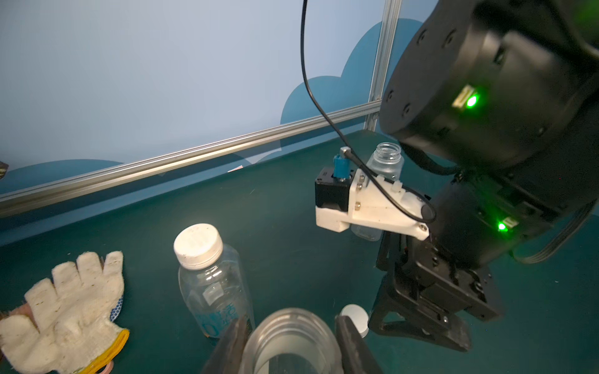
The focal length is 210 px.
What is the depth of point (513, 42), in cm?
7.7
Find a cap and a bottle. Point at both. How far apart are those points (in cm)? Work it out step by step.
Cap: at (198, 242), depth: about 17.1 cm
Bottle: at (213, 285), depth: about 17.4 cm
Difference across the image: about 3.5 cm
Depth difference = 17.4 - 17.1 = 0.3 cm
Distance = sqrt(difference across the image^2 + depth difference^2) = sqrt(3.5^2 + 0.3^2) = 3.5 cm
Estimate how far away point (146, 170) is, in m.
0.471
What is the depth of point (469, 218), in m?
0.132
